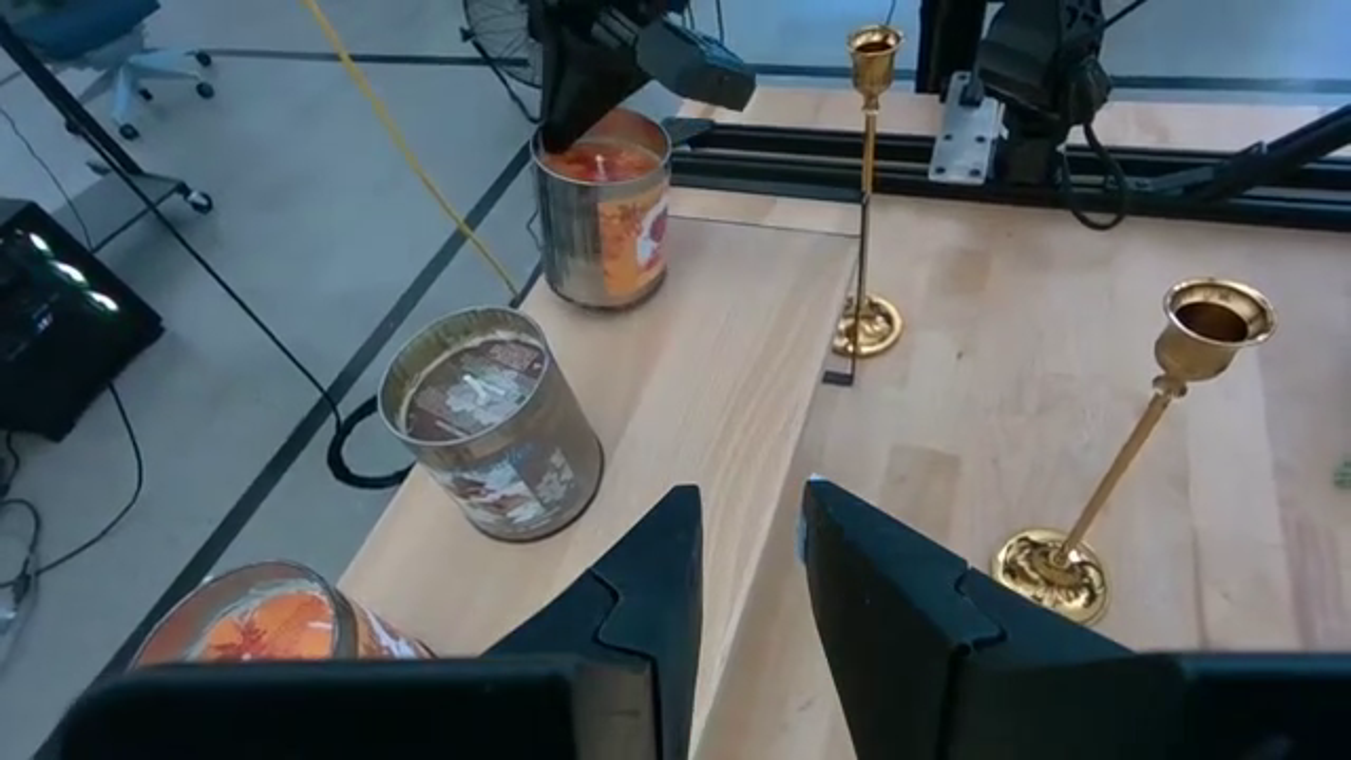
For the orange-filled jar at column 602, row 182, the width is 7.0 centimetres.
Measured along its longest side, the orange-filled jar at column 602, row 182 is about 10.6 centimetres.
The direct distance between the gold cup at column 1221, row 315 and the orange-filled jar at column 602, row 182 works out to 27.2 centimetres.
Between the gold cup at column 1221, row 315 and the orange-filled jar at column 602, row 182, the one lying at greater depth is the orange-filled jar.
